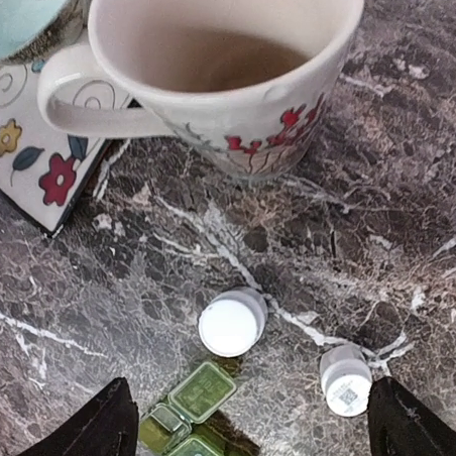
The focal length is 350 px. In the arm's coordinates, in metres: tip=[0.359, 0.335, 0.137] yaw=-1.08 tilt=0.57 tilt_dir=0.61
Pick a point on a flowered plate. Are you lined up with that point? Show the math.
Flowered plate: pixel (40, 166)
Where the gripper would land: (268, 326)
Error right in the picture: about -0.174 m
Error up in the picture: about 0.113 m
Picture right, in the arm's axes = (cos(yaw), sin(yaw)) = (cos(-1.08), sin(-1.08)) = (0.471, -0.882)
Picture up, in the arm's axes = (-sin(yaw), cos(yaw)) = (0.882, 0.471)
Move = error right * picture right + error up * picture up = -0.174 * (0.471, -0.882) + 0.113 * (0.882, 0.471) = (0.018, 0.207) m
Target = tip + move = (0.359, 0.335) + (0.018, 0.207) = (0.377, 0.542) m
Distance to move = sqrt(0.018^2 + 0.207^2) = 0.208 m
Lined up (within 0.02 m)? 0.208 >= 0.02, so no
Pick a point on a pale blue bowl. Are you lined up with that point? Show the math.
Pale blue bowl: pixel (24, 20)
Where the gripper would land: (268, 326)
Error right in the picture: about -0.204 m
Error up in the picture: about 0.244 m
Picture right, in the arm's axes = (cos(yaw), sin(yaw)) = (cos(-1.08), sin(-1.08)) = (0.471, -0.882)
Picture up, in the arm's axes = (-sin(yaw), cos(yaw)) = (0.882, 0.471)
Move = error right * picture right + error up * picture up = -0.204 * (0.471, -0.882) + 0.244 * (0.882, 0.471) = (0.119, 0.295) m
Target = tip + move = (0.359, 0.335) + (0.119, 0.295) = (0.478, 0.630) m
Distance to move = sqrt(0.119^2 + 0.295^2) = 0.318 m
Lined up (within 0.02 m)? 0.318 >= 0.02, so no
